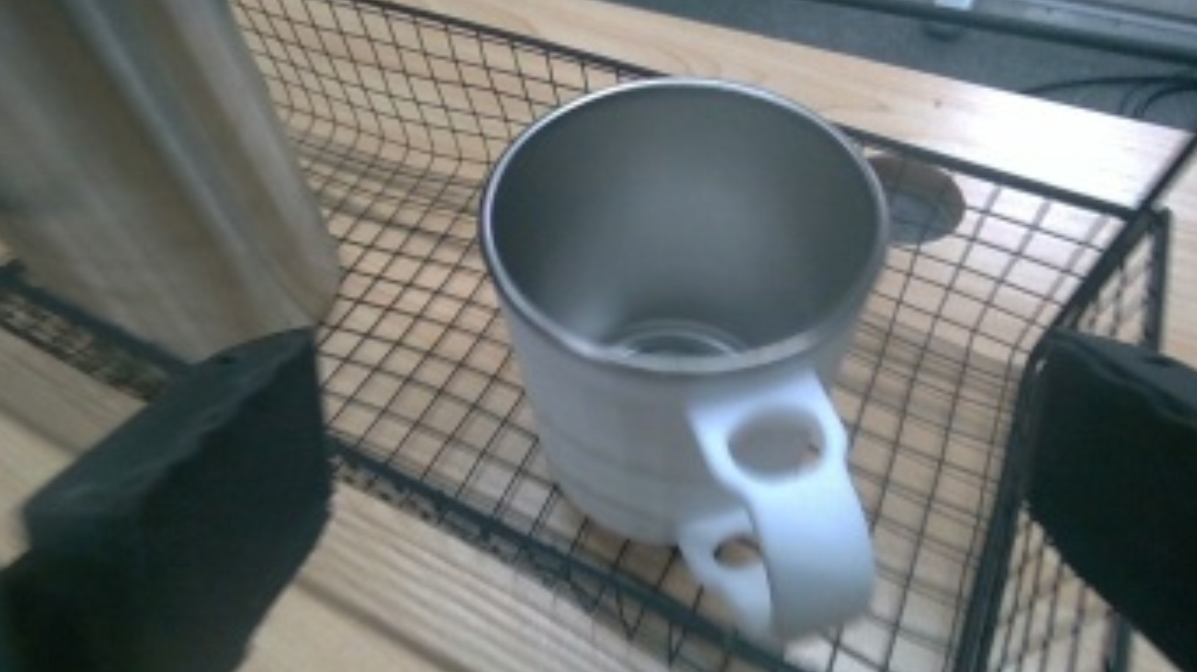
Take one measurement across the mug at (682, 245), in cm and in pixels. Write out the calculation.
Physical size ≈ 11.9 cm
Edge pixels: (671, 543), (689, 78)
Size in the image = sqrt((689 - 671)^2 + (543 - 78)^2) = 465 px
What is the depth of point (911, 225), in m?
0.294
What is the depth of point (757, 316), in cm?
23.0
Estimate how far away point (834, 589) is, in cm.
13.5
